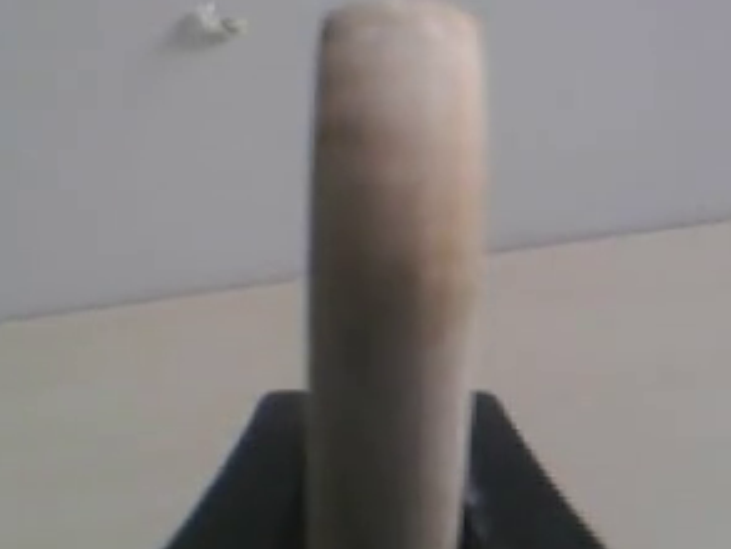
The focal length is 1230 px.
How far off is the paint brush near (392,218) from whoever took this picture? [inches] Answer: 2.8
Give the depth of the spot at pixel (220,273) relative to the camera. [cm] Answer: 52.3
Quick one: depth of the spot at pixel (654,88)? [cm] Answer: 48.9
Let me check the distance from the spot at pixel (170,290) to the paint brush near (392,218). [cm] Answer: 46.1
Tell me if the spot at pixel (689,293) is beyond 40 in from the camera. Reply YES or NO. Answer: NO
